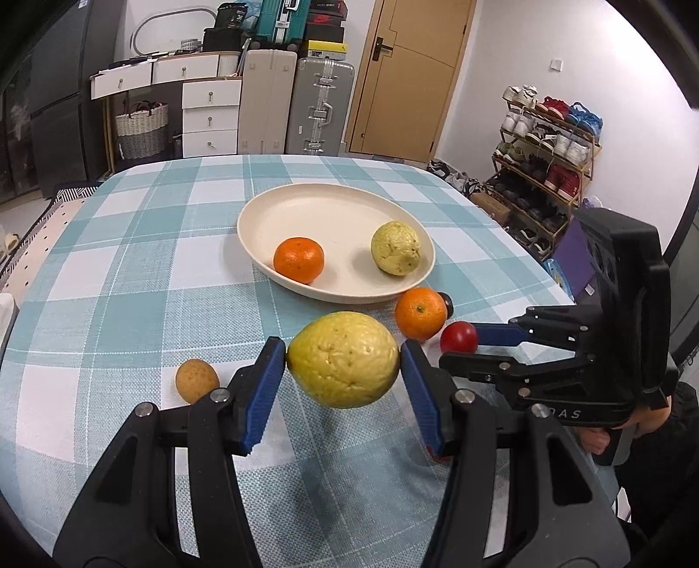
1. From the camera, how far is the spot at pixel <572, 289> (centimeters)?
about 123.8 centimeters
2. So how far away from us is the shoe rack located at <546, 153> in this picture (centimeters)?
about 141.3 centimeters
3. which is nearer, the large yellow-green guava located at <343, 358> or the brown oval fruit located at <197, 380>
the large yellow-green guava
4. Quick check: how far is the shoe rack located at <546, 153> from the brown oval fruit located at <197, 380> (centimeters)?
about 226.6 centimeters
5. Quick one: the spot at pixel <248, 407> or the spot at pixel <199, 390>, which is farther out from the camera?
the spot at pixel <199, 390>
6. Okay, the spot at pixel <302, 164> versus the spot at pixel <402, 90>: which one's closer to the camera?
the spot at pixel <302, 164>
